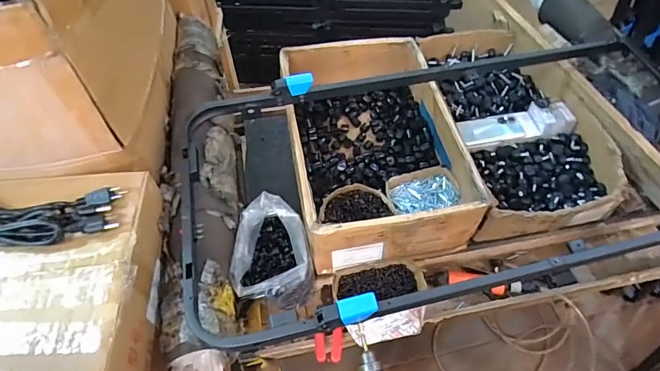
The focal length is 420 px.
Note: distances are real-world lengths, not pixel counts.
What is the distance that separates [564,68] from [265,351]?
956 millimetres

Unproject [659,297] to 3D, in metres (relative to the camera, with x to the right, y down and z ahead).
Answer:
(1.239, 0.423, 1.531)

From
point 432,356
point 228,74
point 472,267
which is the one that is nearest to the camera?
point 472,267

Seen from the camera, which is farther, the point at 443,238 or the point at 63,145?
the point at 443,238

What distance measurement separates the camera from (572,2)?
116.5 centimetres

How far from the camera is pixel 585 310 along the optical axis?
59.54 inches

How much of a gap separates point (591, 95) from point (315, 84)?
2.169 ft

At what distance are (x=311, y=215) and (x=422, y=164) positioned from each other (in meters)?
0.367

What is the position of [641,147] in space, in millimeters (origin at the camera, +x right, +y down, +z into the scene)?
(670, -81, 867)

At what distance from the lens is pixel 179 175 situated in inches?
30.30

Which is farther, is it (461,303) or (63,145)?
(461,303)

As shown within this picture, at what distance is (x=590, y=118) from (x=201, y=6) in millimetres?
1080

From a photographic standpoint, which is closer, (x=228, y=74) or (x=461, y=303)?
(x=461, y=303)

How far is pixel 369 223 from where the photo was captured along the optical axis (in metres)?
0.751

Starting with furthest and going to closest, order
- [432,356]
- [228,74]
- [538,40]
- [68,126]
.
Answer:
[228,74]
[432,356]
[538,40]
[68,126]

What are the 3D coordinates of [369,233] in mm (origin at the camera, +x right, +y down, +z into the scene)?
(72, 86, 765)

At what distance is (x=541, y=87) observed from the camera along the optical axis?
1112 mm

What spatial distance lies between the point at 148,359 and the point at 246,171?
1.759 feet

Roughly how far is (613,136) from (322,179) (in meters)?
0.662

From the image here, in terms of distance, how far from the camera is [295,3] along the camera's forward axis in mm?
1704

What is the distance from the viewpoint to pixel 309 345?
813 millimetres

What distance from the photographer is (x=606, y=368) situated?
156.7cm

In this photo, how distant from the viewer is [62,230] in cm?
64.4
